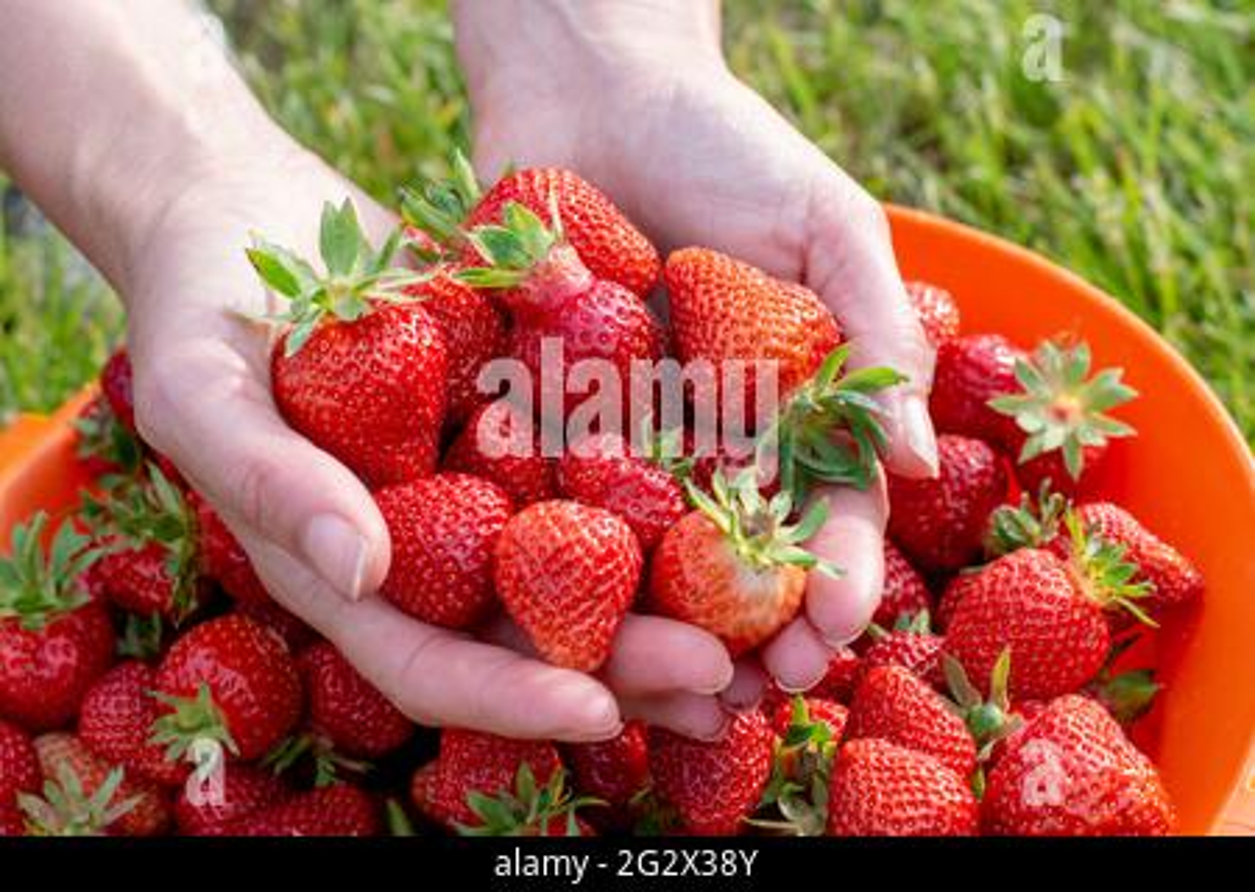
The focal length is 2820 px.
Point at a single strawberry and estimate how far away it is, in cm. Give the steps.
Location: (358, 355)
Edges: (324, 207), (402, 480)
Size in pixels = sqrt((402 - 324)**2 + (480 - 207)**2) = 284 px
Real size ~ 5.1 cm
Depth = focal length * real size / size in pixels = 2820 * 5.1 / 284 = 50.6 cm
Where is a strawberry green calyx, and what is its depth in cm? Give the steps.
Location: (338, 282)
Edges: (274, 291), (394, 255)
Size in pixels = sqrt((394 - 274)**2 + (291 - 255)**2) = 125 px
Real size ~ 2.2 cm
Depth = focal length * real size / size in pixels = 2820 * 2.2 / 125 = 49.6 cm
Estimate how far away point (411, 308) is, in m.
0.51
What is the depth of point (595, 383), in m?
0.52
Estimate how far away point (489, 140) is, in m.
0.63
